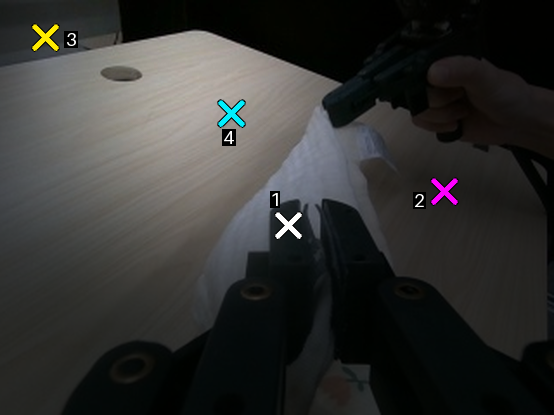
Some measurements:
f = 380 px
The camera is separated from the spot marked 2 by 39.8 cm.
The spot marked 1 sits 9.6 cm from the camera.
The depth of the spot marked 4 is 44.2 cm.
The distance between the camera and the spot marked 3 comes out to 133.1 cm.
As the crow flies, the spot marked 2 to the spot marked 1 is 35.0 cm.
